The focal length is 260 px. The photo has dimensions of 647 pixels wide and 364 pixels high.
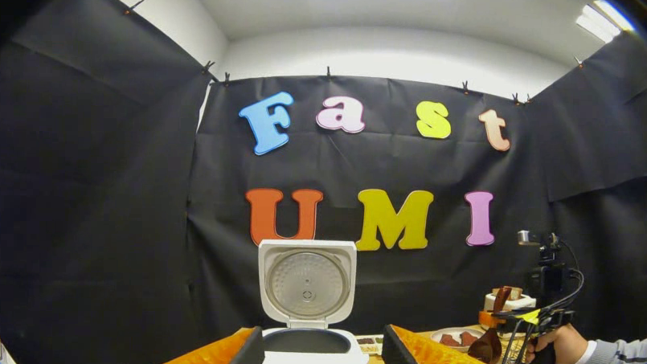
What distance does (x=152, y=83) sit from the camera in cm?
79.6

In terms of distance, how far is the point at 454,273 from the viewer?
3.063 feet

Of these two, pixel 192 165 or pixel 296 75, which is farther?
pixel 296 75

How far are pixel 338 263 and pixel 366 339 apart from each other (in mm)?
407

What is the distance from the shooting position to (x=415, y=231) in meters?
0.995

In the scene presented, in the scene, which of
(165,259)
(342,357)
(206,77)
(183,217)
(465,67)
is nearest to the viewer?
(342,357)

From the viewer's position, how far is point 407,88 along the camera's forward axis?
119.4cm

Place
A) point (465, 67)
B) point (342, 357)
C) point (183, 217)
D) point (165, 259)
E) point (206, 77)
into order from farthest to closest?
point (465, 67), point (206, 77), point (183, 217), point (165, 259), point (342, 357)

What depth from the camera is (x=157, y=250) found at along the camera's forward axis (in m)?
0.781

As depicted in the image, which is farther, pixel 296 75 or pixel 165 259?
pixel 296 75

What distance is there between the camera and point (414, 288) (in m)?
0.921

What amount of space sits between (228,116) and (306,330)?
1087 mm

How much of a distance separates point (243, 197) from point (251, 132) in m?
0.342

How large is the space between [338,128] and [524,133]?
104.4 cm

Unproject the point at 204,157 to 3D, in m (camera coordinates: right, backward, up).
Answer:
(-0.531, -1.066, 0.142)

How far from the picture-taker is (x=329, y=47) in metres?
1.902

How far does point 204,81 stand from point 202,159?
482 mm

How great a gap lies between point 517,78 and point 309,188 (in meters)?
1.883

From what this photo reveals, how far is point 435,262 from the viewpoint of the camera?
95.3 cm

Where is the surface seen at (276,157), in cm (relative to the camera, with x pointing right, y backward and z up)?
(-20.0, -109.2, 12.5)

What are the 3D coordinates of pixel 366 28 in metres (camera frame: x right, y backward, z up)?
(0.366, -1.973, 1.658)

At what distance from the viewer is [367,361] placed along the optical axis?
29.6 centimetres
